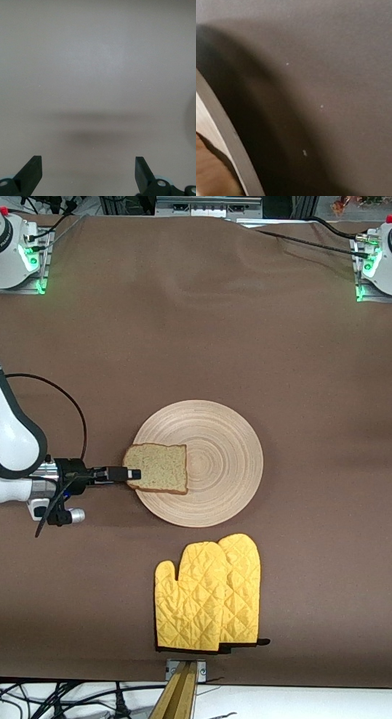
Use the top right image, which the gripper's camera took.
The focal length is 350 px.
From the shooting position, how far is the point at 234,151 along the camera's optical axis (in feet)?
0.513

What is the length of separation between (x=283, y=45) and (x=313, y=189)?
0.077m

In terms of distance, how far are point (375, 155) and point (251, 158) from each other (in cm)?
9.5

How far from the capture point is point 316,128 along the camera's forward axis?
17.5cm

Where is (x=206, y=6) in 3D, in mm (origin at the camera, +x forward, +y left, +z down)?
(225, 56, -57)

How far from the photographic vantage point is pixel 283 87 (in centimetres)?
18.7

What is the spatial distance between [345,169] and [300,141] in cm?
3.1

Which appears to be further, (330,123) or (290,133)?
(290,133)

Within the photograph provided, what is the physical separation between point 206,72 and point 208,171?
0.091 m

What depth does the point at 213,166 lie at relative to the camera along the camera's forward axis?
0.574ft

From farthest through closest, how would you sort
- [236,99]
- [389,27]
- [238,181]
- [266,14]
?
[236,99] > [266,14] > [238,181] > [389,27]

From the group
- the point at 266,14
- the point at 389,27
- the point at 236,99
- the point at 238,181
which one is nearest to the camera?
the point at 389,27

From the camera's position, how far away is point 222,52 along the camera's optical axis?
0.728 ft

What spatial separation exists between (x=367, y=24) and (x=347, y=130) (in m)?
0.047

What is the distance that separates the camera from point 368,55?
145 millimetres

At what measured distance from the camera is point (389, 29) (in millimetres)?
136

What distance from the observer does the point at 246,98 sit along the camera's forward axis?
214 millimetres

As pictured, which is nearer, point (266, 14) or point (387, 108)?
point (387, 108)

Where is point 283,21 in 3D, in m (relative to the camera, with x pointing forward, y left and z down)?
(0.176, 0.005, -0.037)

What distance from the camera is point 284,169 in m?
0.201

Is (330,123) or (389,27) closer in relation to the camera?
(389,27)

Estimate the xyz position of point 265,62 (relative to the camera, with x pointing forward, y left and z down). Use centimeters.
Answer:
(19.3, 1.6, -1.9)

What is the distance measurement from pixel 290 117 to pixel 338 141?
0.033 metres
